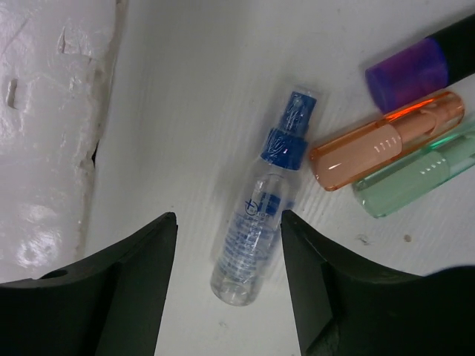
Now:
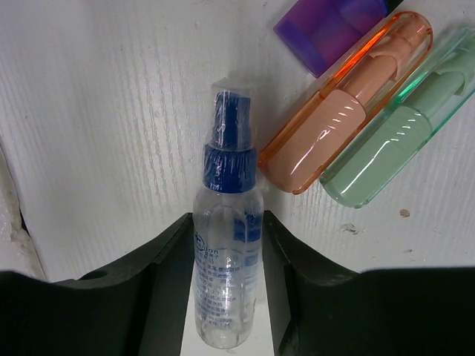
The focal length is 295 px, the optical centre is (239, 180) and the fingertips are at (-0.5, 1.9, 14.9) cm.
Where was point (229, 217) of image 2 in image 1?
[273, 185]
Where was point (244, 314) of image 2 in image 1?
[255, 284]
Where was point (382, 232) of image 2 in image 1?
[386, 249]
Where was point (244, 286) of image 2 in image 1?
[265, 259]
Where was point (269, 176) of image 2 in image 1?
[315, 168]
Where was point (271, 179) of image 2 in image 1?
[314, 171]
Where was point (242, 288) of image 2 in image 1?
[263, 260]
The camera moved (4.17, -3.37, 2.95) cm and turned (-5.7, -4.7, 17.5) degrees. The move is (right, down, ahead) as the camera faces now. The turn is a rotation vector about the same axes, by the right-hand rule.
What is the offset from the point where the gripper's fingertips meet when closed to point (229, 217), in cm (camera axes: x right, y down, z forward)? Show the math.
Same point in image 1: (273, 185)
Lens distortion: small
Corrected for the turn = (273, 185) rotated by (5.7, 4.7, -17.5) degrees = (293, 142)
Parallax in y = 142 − 217 = -75 px
Pixels from centre = 142 − 180 = -38 px
Depth = (focal length × move down − pixels from centre × move ahead) / parallax = (295 × (-3.37) − (-38) × 2.95) / (-75) = (-994.15 − (-112.1)) / (-75) = -882.05 / (-75) = 11.8 cm
Right of the camera = (x − centre x) × depth / focal length = (229 − 239) × 11.8 / 295 = -0.4 cm
Down from the camera = (y − centre y) × depth / focal length = (217 − 180) × 11.8 / 295 = 1.5 cm
Offset = (right, down, depth) − fingertips = (-0.4, 1.5, 11.8) − (-0.5, 1.9, 14.9) = (0.1, -0.4, -3.1) cm
Would the fingertips close on that exact spot? no
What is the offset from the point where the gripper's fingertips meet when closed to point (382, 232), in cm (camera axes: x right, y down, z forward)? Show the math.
Same point in image 1: (386, 249)
Lens distortion: small
Corrected for the turn = (386, 249) rotated by (5.7, 4.7, -17.5) degrees = (426, 169)
Parallax in y = 169 − 232 = -63 px
Pixels from centre = 169 − 180 = -11 px
Depth = (focal length × move down − pixels from centre × move ahead) / parallax = (295 × (-3.37) − (-11) × 2.95) / (-63) = (-994.15 − (-32.45)) / (-63) = -961.7 / (-63) = 15.3 cm
Right of the camera = (x − centre x) × depth / focal length = (382 − 239) × 15.3 / 295 = 7.4 cm
Down from the camera = (y − centre y) × depth / focal length = (232 − 180) × 15.3 / 295 = 2.7 cm
Offset = (right, down, depth) − fingertips = (7.4, 2.7, 15.3) − (-0.5, 1.9, 14.9) = (7.9, 0.8, 0.4) cm
Would the fingertips close on that exact spot? no
